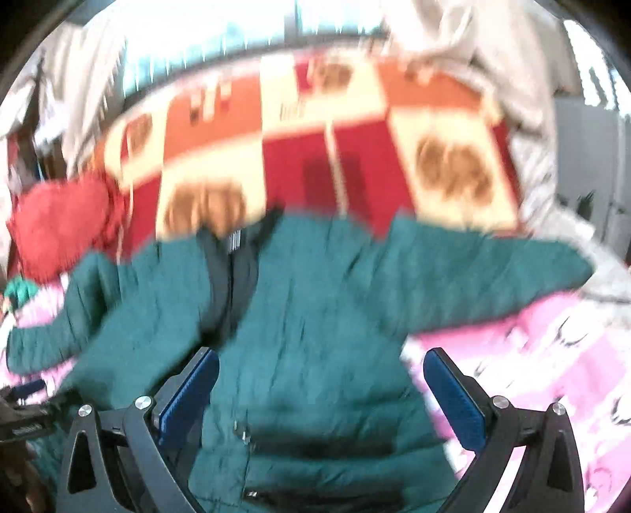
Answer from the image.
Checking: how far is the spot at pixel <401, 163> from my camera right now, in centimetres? 40.7 centimetres
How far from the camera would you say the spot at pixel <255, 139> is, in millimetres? 425 millimetres
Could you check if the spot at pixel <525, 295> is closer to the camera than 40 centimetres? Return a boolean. true
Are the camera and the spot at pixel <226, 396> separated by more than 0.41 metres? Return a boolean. false
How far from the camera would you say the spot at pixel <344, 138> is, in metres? 0.414 metres
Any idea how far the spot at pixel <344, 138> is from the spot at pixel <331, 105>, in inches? 3.5 inches
